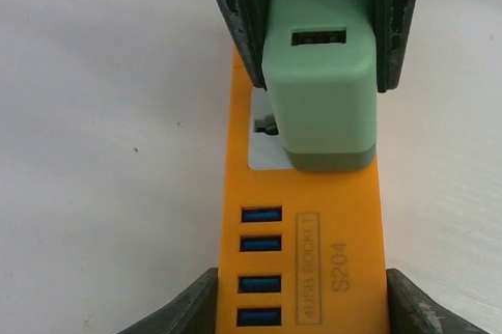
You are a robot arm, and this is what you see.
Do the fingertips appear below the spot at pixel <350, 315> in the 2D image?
No
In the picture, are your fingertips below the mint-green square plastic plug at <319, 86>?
Yes
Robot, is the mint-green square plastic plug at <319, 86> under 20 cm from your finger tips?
Yes
